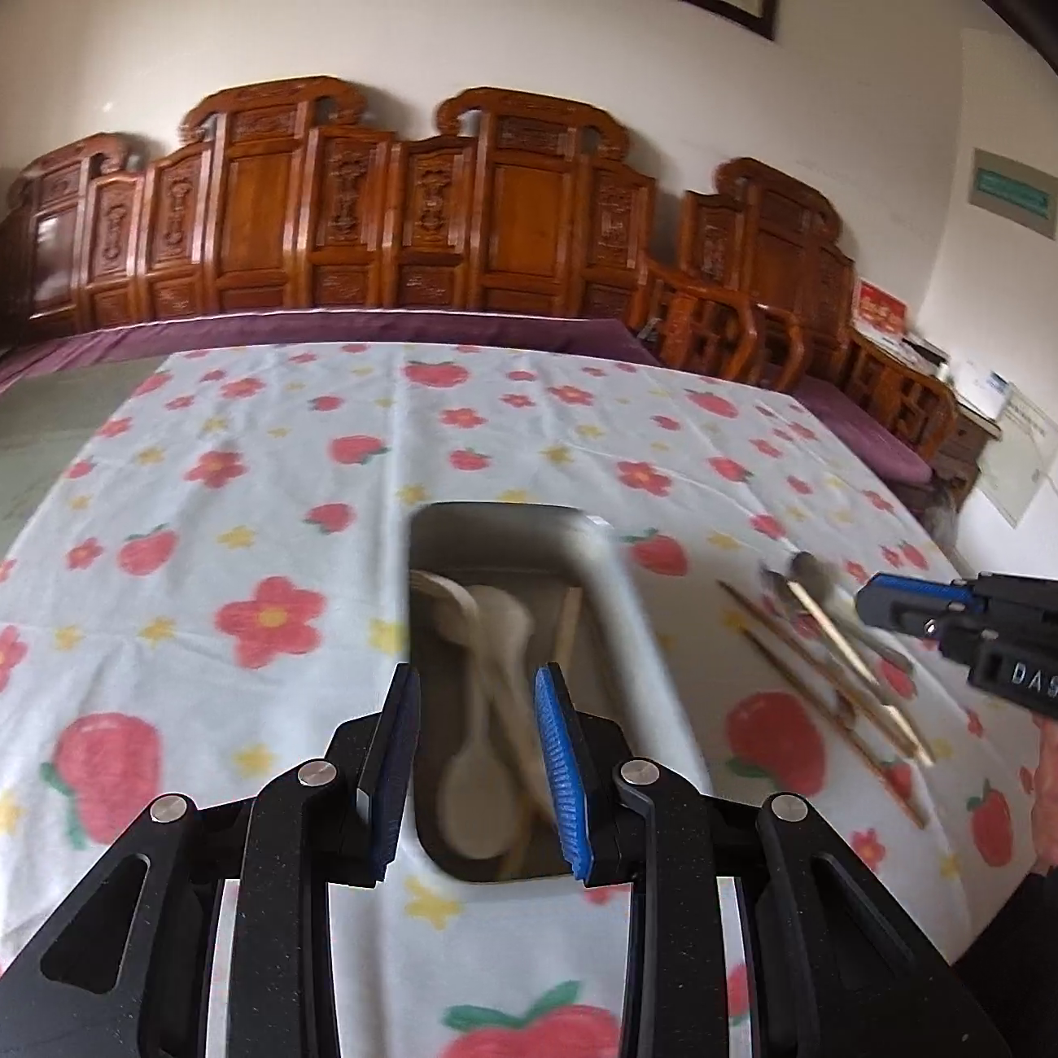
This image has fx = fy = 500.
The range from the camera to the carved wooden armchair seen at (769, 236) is 111cm.
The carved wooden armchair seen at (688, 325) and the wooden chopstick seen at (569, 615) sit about 94cm from each other.
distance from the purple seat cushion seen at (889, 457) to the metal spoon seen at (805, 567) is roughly 92cm
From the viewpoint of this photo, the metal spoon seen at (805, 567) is 36cm away.
